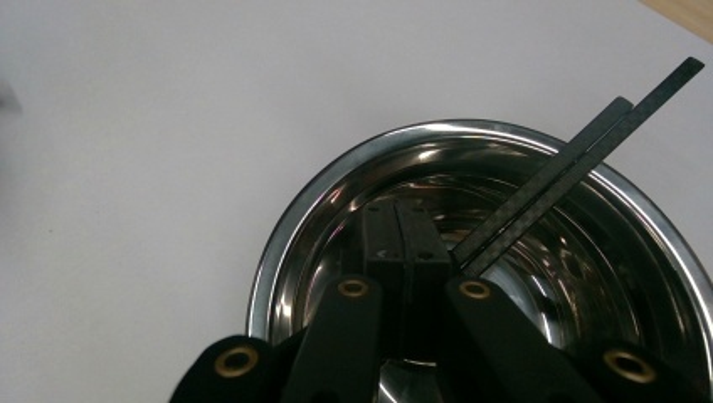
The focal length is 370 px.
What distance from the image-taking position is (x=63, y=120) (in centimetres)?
20.7

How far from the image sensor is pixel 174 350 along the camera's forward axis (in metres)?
0.157

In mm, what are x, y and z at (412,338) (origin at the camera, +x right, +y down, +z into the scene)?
(12, 29, 78)

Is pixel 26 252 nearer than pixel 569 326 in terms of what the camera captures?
No

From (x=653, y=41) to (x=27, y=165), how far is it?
355 millimetres

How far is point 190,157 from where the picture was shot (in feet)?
0.633

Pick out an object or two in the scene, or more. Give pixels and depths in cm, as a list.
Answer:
- steel bowl (303,219): 12.2 cm

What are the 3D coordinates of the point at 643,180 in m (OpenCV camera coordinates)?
(0.139, -0.010, 0.176)

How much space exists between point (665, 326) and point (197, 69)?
0.801 feet

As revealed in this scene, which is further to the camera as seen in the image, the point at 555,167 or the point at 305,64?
the point at 305,64

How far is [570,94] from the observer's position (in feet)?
0.643

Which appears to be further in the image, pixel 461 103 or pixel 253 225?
pixel 461 103

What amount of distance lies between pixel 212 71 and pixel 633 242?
0.219m

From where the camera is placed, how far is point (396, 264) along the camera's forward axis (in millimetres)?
76

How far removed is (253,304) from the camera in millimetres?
111

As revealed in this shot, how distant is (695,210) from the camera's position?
169 mm

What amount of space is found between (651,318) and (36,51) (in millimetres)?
342

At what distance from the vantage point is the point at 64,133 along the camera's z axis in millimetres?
203
